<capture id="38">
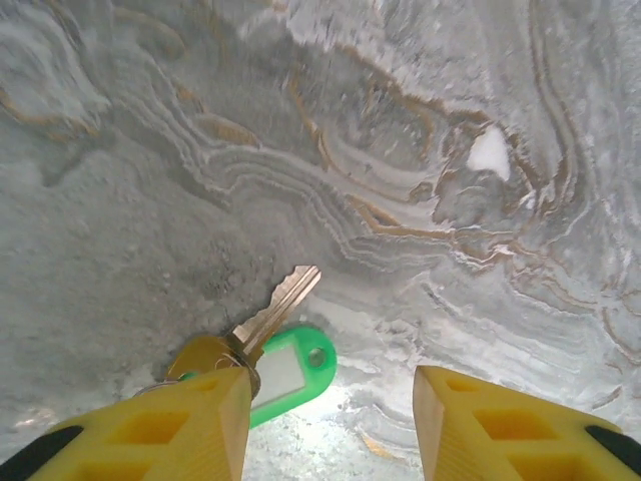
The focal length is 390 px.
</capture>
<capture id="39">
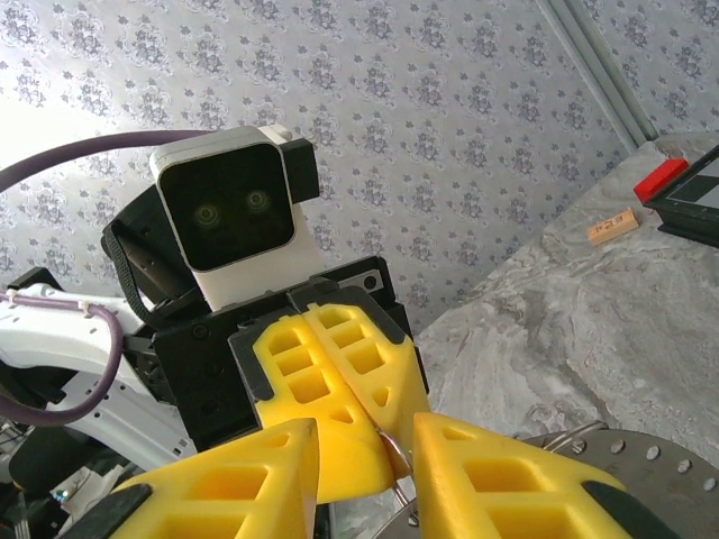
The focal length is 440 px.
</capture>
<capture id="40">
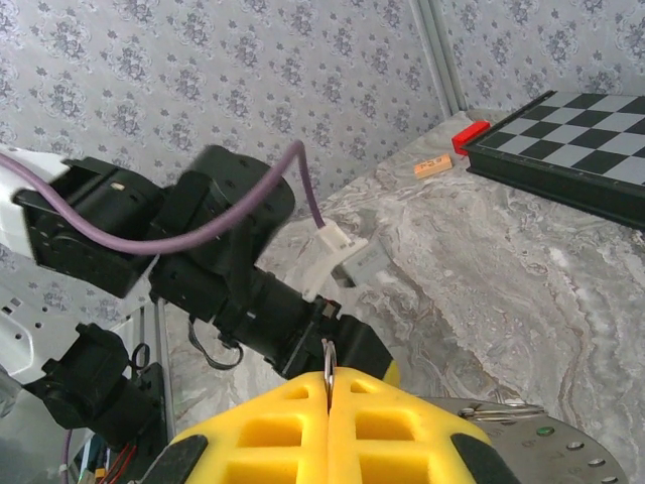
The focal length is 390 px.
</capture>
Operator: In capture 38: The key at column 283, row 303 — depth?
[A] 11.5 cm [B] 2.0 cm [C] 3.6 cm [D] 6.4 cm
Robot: [A] 11.5 cm
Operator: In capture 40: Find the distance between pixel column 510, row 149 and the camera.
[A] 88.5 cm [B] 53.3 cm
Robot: [B] 53.3 cm
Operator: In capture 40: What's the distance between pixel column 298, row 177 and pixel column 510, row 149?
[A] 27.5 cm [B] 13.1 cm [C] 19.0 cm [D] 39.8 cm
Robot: [D] 39.8 cm
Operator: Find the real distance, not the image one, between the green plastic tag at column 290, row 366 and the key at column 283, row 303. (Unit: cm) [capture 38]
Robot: 1.9 cm
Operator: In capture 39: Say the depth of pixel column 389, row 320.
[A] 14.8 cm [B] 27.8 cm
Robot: [A] 14.8 cm
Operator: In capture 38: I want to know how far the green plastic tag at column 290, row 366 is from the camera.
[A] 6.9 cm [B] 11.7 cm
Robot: [B] 11.7 cm
